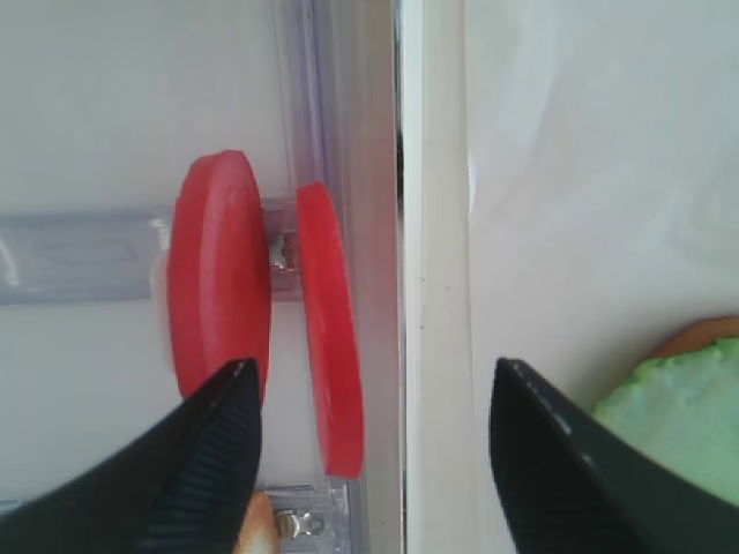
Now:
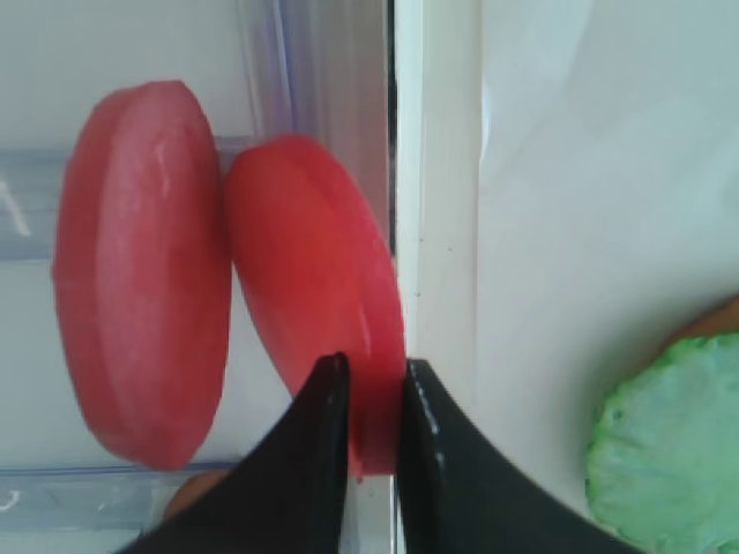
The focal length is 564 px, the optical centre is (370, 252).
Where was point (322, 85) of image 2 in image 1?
[345, 157]
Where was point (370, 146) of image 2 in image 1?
[381, 203]
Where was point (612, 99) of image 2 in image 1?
[569, 165]
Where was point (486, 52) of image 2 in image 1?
[469, 131]
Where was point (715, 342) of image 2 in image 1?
[671, 361]
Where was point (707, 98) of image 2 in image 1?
[642, 163]
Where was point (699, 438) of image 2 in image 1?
[668, 450]
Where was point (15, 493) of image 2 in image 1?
hidden
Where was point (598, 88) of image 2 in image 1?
[557, 156]
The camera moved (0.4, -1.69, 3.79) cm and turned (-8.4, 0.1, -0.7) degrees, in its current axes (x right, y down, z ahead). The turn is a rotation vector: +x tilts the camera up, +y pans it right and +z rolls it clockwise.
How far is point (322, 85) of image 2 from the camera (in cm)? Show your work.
Match in image 1: (345, 157)
Lens distortion: small
Without the rotation = (345, 157) rotated by (8.4, -0.1, 0.7) degrees = (345, 69)
Shift in x = 345 - 322 = 23 px
Pixels from centre = 345 - 370 = -25 px
Depth = (focal length * move right - pixels from centre * move ahead) / shift = (564 * 0.4 - (-25) * 3.79) / 23 = (225.6 - (-94.75)) / 23 = 320.35 / 23 = 13.9 cm
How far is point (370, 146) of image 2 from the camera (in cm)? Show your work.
Match in image 1: (381, 203)
Lens distortion: small
Without the rotation = (381, 203) rotated by (8.4, -0.1, 0.7) degrees = (381, 118)
Shift in y = 118 - 146 = -28 px
Pixels from centre = 118 - 252 = -134 px
Depth = (focal length * move down - pixels from centre * move ahead) / shift = (564 * (-1.69) - (-134) * 3.79) / (-28) = (-953.16 - (-507.86)) / (-28) = -445.3 / (-28) = 15.9 cm
